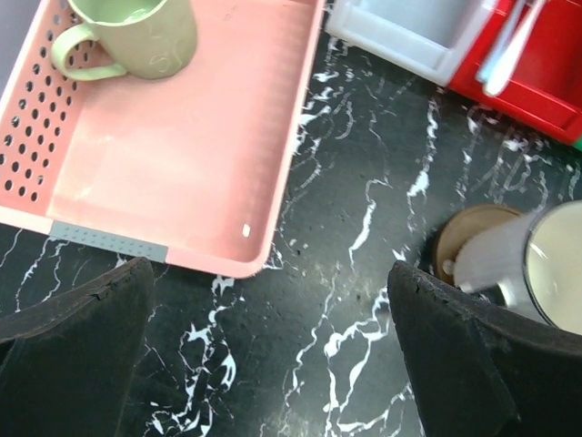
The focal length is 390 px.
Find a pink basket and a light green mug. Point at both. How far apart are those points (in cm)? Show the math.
Pink basket: at (131, 166), depth ≈ 35.3 cm
Light green mug: at (145, 29), depth ≈ 29.7 cm
Difference in the image plane ≈ 10.1 cm
Depth difference = 35.3 − 29.7 = 5.6 cm
Total distance = √(difference in the image plane² + depth difference²) = √(10.1² + 5.6²) = 11.5 cm
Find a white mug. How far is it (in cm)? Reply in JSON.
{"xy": [567, 264], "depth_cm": 22.2}
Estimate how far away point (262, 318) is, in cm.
32.9
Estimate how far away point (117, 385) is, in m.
0.117
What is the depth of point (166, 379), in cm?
31.8
